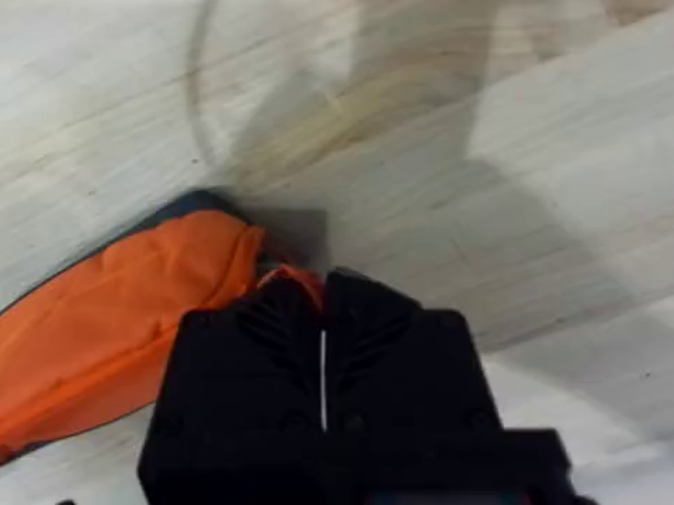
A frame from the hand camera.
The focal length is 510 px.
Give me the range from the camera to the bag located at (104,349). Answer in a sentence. The camera sees the bag located at (104,349) at a depth of 20.9 cm.
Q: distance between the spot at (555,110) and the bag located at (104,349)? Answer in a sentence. Measured in 3D, the distance from the spot at (555,110) to the bag located at (104,349) is 22.6 cm.
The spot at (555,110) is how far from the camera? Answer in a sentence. From the lens, the spot at (555,110) is about 24.0 cm away.
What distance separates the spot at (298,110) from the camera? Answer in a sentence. The camera's distance to the spot at (298,110) comes out to 24.7 cm.
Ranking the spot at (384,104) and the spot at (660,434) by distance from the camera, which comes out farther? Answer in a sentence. Given the spot at (384,104) and the spot at (660,434), the farther one from the lens is the spot at (660,434).
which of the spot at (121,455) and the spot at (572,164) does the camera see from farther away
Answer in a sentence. In terms of distance to the camera, between the spot at (121,455) and the spot at (572,164) the larger belongs to the spot at (121,455).
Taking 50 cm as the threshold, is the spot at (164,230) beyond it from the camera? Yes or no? No.
